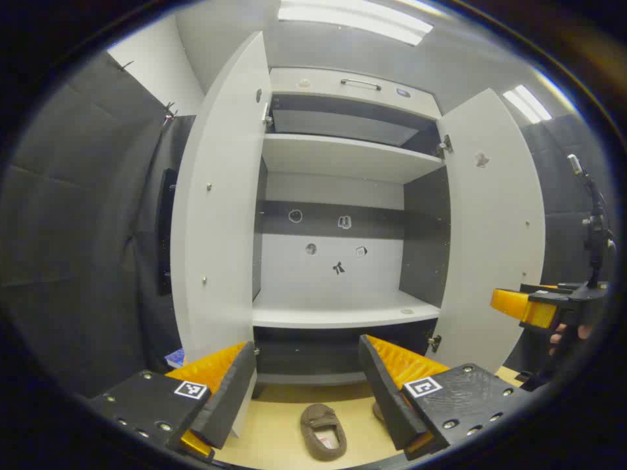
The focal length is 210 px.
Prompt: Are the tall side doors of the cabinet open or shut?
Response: Open

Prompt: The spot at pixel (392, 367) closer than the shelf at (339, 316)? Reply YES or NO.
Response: YES.

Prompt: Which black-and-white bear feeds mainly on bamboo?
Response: The giant panda

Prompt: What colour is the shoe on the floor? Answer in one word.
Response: Brown

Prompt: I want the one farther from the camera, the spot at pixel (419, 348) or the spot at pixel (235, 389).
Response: The spot at pixel (419, 348).

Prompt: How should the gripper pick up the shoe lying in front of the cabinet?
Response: Grip it gently by the heel or the edge of its opening and lift it straight up.

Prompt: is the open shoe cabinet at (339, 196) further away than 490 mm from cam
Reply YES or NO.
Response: YES.

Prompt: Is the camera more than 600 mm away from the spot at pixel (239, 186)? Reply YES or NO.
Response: NO.

